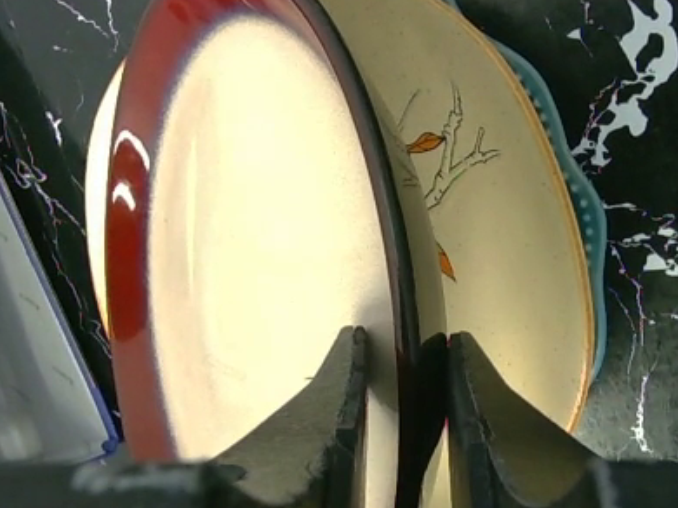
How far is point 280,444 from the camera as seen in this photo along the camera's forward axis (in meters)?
0.09

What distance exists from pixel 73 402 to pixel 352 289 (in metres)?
0.26

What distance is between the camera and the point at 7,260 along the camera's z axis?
1.196 feet

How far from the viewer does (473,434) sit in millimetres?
87

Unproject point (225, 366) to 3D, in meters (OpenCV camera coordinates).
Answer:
(-0.033, 0.033, 0.205)

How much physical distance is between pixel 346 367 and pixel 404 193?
0.03 meters

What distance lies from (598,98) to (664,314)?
0.232 ft

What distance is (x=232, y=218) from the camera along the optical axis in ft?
0.64

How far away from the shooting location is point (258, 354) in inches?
7.45

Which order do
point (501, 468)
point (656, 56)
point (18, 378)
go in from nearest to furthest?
point (501, 468) < point (656, 56) < point (18, 378)

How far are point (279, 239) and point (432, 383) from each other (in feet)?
0.23

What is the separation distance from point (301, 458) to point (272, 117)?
0.360 ft

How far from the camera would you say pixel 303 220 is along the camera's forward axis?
16.6 cm

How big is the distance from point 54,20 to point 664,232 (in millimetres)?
273

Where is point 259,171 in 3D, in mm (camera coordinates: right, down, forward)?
(-20, -21, 181)

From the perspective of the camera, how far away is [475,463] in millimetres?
78

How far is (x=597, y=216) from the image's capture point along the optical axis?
0.20 metres

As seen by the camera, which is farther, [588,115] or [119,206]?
[119,206]

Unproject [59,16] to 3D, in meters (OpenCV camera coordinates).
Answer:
(-0.123, -0.105, 0.316)

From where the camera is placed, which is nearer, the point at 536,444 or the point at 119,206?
the point at 536,444

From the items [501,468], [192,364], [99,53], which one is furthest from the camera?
[99,53]

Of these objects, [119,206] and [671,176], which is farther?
[119,206]

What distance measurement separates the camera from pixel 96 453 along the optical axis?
0.36 metres
